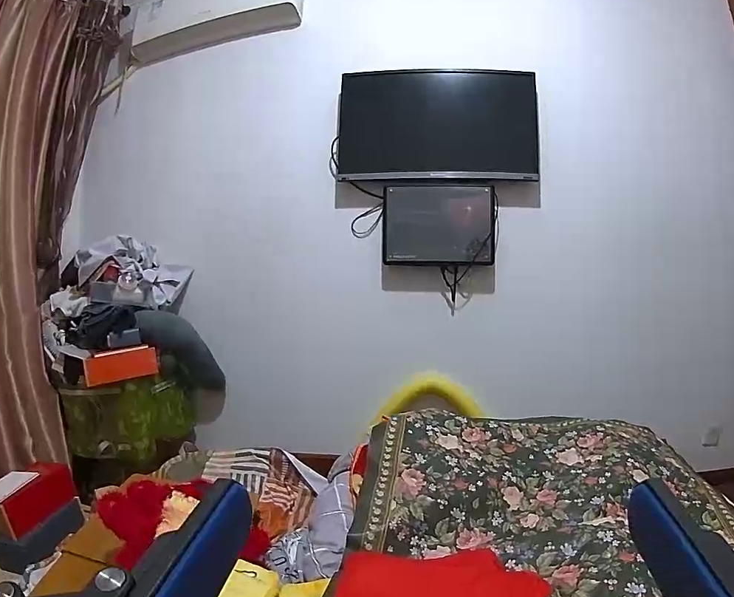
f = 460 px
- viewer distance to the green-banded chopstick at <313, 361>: green-banded chopstick not found
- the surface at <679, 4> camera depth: 1.41 m
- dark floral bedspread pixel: <587, 492>
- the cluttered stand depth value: 1.39 m
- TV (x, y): <439, 126>
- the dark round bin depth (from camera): not in view
